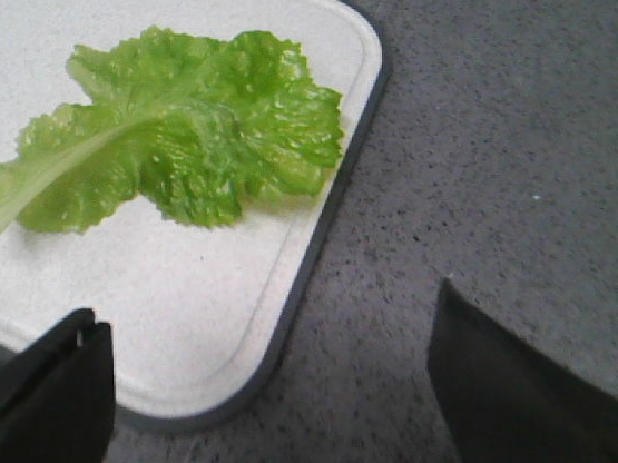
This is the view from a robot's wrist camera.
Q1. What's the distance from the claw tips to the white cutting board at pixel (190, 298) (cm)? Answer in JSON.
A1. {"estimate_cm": 10.8}

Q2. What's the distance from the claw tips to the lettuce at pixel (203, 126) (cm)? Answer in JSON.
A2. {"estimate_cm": 13.2}

